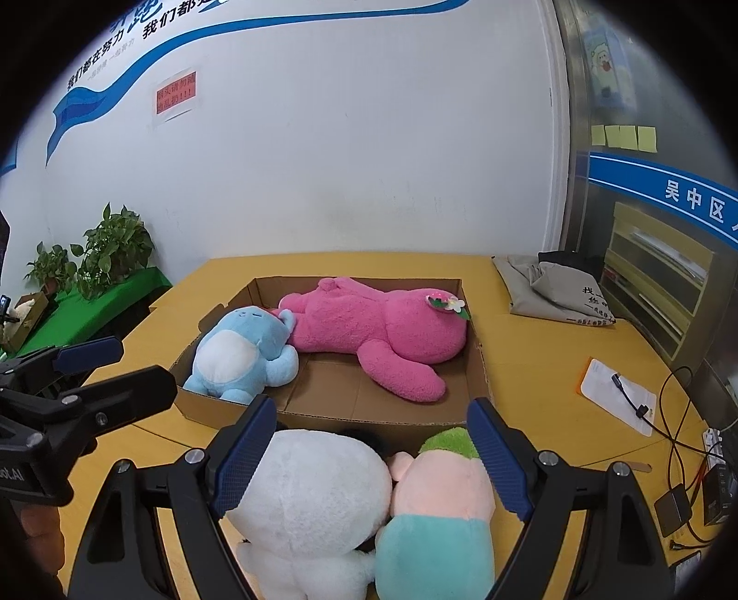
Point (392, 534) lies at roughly 17.7 centimetres from the camera.
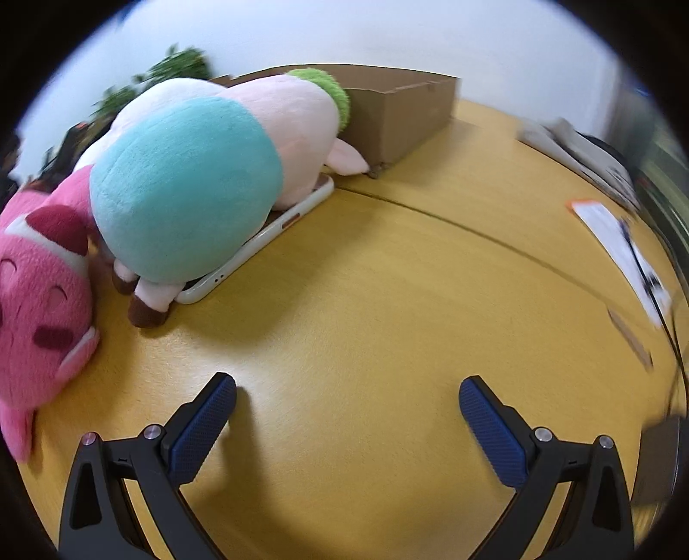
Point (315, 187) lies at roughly 19.0 centimetres from the camera.
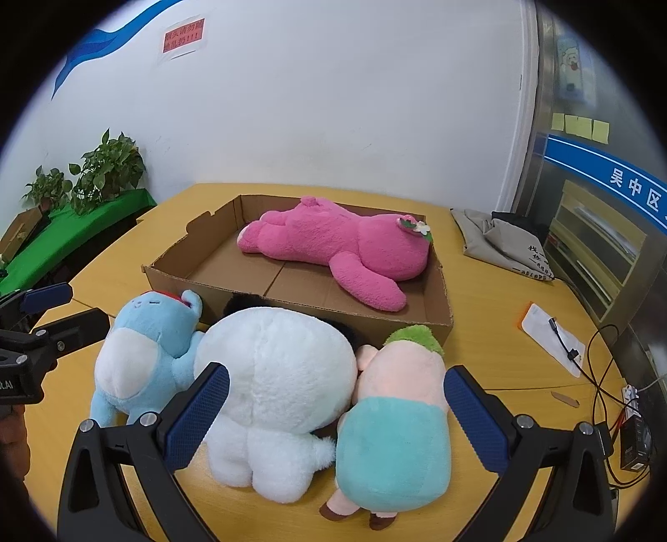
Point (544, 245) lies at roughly 73.5 centimetres from the camera.
